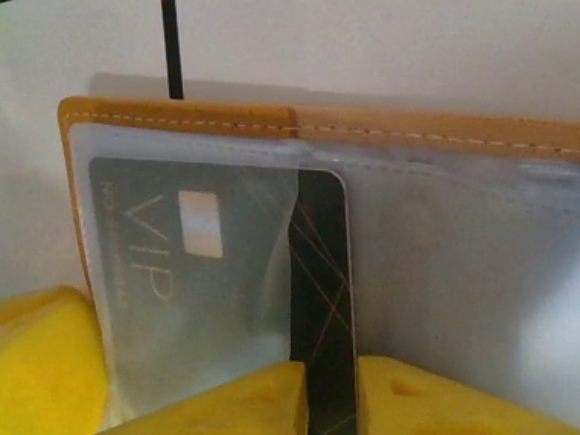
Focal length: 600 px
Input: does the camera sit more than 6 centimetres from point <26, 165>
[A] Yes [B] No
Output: A
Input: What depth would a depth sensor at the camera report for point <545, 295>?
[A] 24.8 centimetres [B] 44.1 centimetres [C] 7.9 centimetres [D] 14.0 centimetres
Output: C
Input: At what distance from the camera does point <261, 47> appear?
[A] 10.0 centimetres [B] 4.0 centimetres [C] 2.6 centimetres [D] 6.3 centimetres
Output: A
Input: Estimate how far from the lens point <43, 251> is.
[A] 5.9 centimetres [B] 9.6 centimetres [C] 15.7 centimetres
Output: C
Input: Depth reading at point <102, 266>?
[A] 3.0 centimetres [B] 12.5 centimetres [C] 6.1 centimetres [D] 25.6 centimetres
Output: B
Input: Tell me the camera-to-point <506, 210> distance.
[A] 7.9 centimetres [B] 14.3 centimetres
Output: A
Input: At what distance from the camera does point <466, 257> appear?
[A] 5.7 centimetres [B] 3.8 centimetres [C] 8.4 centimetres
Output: C
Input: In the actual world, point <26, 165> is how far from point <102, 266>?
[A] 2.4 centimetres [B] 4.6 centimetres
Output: B
